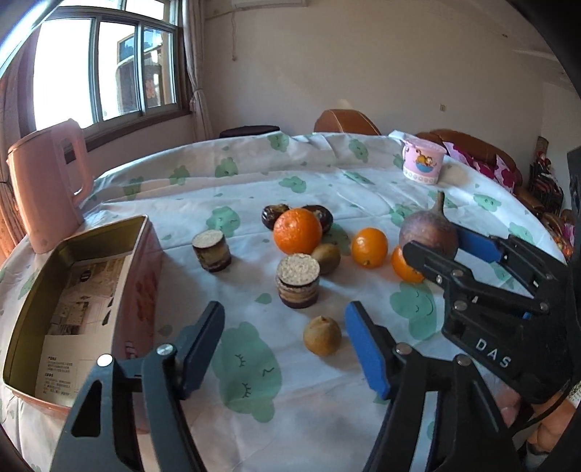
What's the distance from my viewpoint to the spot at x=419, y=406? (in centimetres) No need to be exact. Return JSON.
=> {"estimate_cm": 4}
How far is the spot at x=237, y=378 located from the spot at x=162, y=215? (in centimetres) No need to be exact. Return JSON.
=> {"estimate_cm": 26}
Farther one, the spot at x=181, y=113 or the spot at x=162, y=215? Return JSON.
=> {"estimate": "spot at x=181, y=113"}
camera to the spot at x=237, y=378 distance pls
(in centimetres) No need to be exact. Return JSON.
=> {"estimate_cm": 12}
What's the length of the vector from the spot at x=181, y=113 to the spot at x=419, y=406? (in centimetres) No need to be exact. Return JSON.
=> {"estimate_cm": 239}
